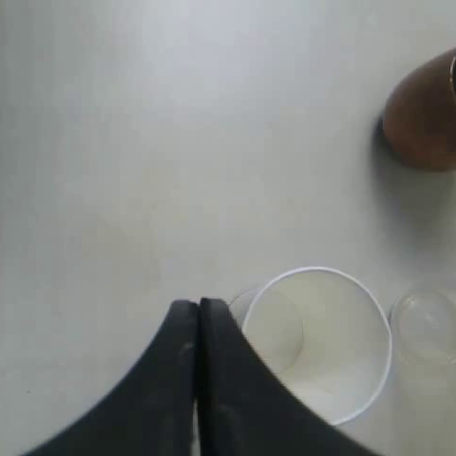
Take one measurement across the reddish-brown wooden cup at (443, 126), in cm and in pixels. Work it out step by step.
Actual span ~ 7.6 cm
Edges: (443, 53), (443, 171)
Span in pixels = 171 - 53 = 118 px
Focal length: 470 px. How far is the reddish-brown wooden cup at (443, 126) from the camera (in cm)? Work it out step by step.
Distance = focal length * actual span / span in pixels = 470 * 7.6 / 118 = 30.3 cm
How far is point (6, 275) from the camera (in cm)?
28.3
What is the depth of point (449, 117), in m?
0.279
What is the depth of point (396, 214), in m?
0.339
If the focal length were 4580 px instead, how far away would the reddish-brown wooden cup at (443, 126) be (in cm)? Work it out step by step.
Distance = focal length * actual span / span in pixels = 4580 * 7.6 / 118 = 295.0 cm
